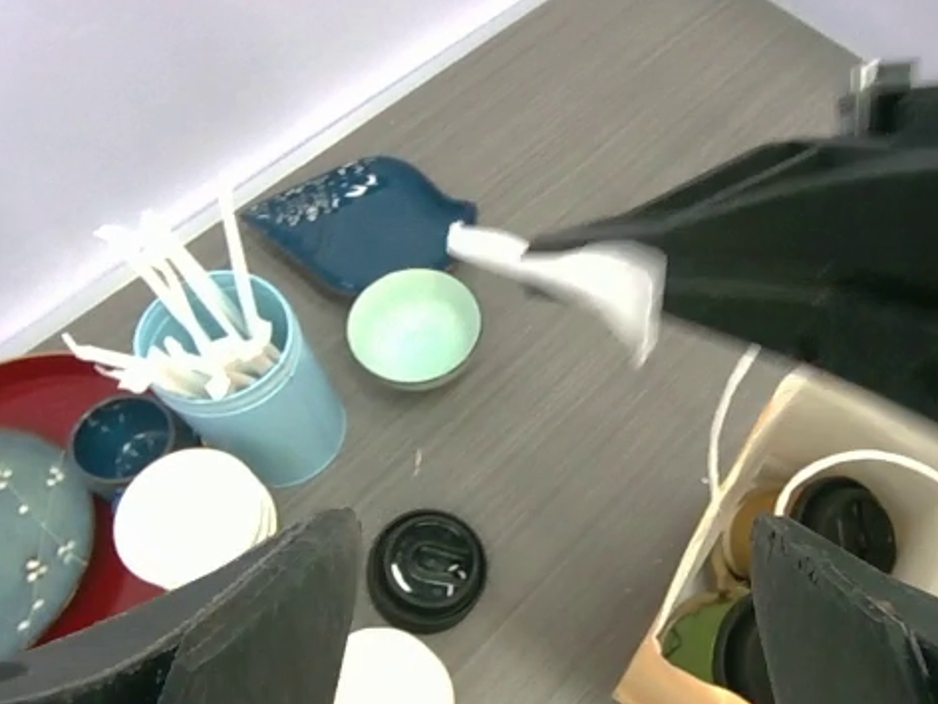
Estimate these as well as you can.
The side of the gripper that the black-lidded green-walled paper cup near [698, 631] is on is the right.
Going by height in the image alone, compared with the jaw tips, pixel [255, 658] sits lower.
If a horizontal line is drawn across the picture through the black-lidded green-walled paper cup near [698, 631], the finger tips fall above it.
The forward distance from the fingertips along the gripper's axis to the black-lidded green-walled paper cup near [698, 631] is 127 mm.
